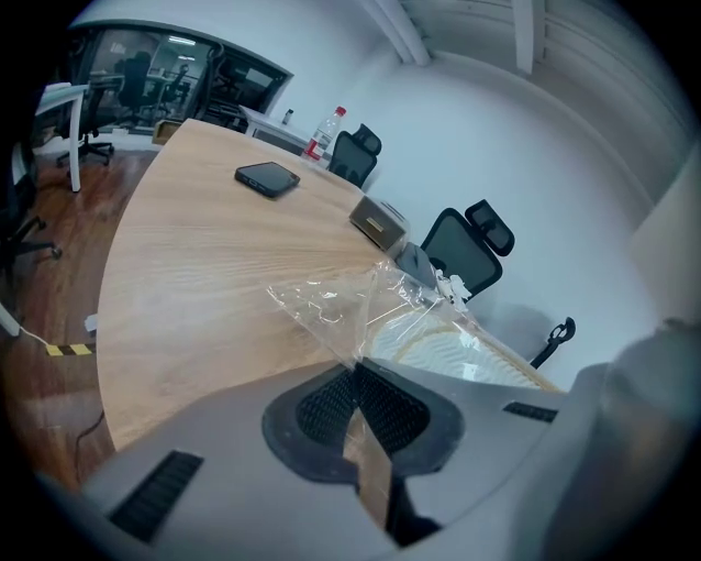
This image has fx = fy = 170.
Kindly provide the distance between the spot at pixel column 369, row 395 and the spot at pixel column 243, row 361.
[A] 18.7 centimetres
[B] 5.1 centimetres
[C] 12.1 centimetres
[D] 7.9 centimetres
=> [D] 7.9 centimetres
Kindly provide the distance between the spot at pixel column 467, row 275 and the spot at pixel column 437, row 165.
[A] 181.5 centimetres
[B] 107.6 centimetres
=> [B] 107.6 centimetres
Kindly provide the distance between the spot at pixel column 420, row 235 and the spot at pixel column 453, row 160.
[A] 76.3 centimetres
[B] 43.4 centimetres
=> [A] 76.3 centimetres
I'd like the distance from the camera to the spot at pixel column 467, row 275.
[A] 43.3 centimetres
[B] 85.6 centimetres
[C] 21.9 centimetres
=> [B] 85.6 centimetres
which one is more distant the spot at pixel column 437, row 165 or the spot at pixel column 243, row 361
[A] the spot at pixel column 243, row 361
[B] the spot at pixel column 437, row 165
=> [B] the spot at pixel column 437, row 165
depth of the spot at pixel column 453, row 160
[A] 243.4 centimetres
[B] 112.8 centimetres
[C] 525.4 centimetres
=> [B] 112.8 centimetres
